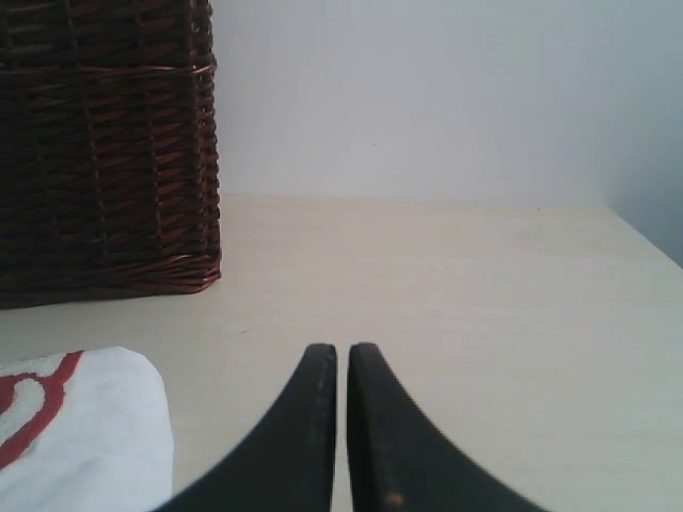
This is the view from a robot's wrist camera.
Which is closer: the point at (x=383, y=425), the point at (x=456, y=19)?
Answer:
It's the point at (x=383, y=425).
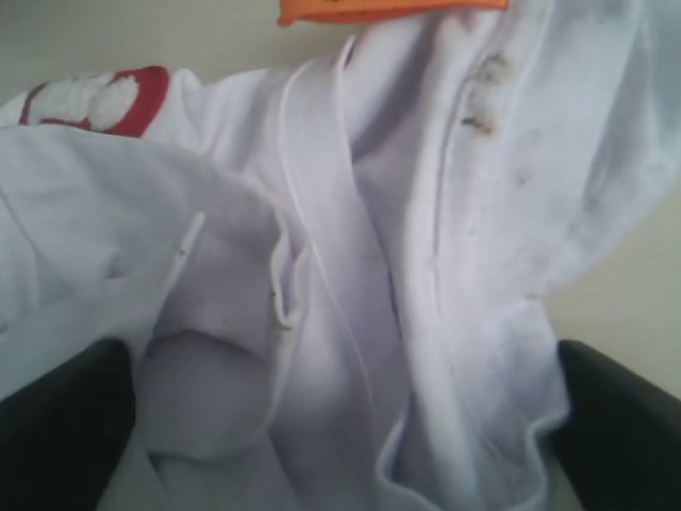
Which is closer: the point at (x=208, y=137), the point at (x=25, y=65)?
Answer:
It's the point at (x=208, y=137).
